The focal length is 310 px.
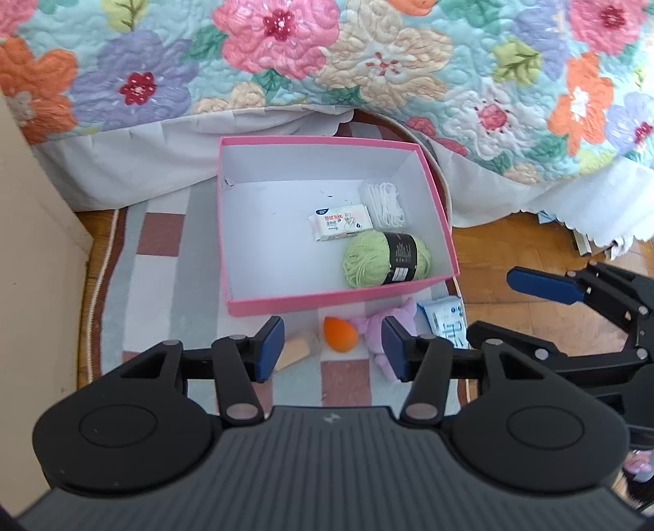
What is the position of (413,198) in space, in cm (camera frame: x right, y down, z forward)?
(13.2, -8.6, 45.7)

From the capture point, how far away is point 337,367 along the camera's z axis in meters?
0.392

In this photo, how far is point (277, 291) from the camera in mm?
408

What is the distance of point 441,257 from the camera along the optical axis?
0.403 meters

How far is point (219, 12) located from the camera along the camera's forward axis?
26.5 cm

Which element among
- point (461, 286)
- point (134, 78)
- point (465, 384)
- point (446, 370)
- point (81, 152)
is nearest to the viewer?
point (446, 370)

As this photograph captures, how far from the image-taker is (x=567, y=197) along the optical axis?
0.539m

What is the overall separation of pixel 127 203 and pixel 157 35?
255 mm

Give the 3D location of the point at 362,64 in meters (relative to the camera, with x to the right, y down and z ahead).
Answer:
(0.040, -0.224, 0.312)

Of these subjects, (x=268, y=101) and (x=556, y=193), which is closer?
(x=268, y=101)

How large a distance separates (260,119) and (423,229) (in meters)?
0.291

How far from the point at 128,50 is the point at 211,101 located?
147 mm

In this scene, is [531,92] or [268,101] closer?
[531,92]

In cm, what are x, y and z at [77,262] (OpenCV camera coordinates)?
(-34.3, 1.2, 31.3)

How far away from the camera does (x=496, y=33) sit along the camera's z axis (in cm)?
22.9

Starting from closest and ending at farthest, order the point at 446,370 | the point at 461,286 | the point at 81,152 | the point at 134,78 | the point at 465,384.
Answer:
the point at 446,370
the point at 134,78
the point at 81,152
the point at 465,384
the point at 461,286

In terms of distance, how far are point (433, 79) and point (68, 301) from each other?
0.534m

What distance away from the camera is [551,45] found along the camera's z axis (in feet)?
0.682

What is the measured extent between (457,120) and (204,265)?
1.316 ft

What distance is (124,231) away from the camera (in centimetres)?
38.3

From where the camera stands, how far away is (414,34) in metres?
0.251

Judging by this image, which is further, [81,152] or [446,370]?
[81,152]

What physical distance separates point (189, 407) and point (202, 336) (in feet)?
1.107
